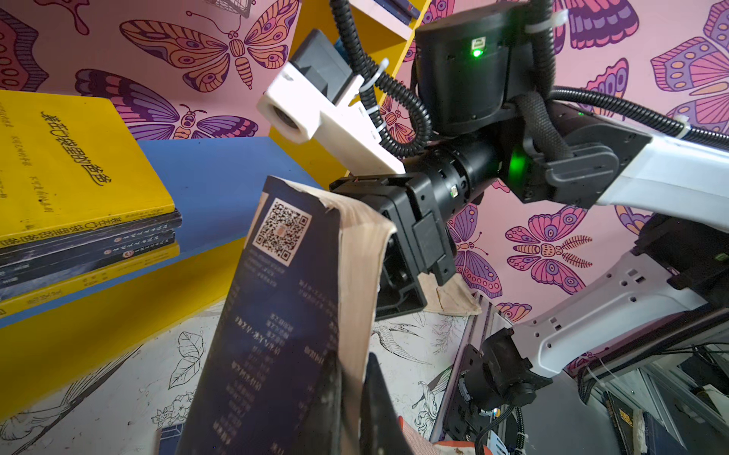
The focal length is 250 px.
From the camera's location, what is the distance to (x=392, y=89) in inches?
6.03

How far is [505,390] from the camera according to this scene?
397 mm

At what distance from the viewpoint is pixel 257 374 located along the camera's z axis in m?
0.098

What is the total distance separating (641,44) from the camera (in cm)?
44.9

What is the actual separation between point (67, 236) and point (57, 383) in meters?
0.197

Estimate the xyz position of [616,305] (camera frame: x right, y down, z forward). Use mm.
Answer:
(327, 96, 316)

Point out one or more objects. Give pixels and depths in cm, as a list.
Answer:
- navy book [284, 314]: 9.9 cm

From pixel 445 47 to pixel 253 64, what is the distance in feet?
1.997

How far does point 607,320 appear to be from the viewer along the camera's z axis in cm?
32.1

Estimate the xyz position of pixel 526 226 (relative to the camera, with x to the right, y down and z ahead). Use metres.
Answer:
(0.418, 0.008, 0.615)

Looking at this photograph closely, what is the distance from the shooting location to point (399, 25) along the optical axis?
0.306 m

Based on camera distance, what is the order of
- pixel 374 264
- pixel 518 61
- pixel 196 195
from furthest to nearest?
pixel 196 195
pixel 518 61
pixel 374 264

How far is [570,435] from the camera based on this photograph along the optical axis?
499 millimetres

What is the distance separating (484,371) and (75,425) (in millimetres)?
535

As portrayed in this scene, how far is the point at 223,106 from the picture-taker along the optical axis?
62.7cm

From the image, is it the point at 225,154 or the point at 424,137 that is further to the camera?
the point at 225,154

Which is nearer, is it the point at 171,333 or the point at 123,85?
the point at 171,333
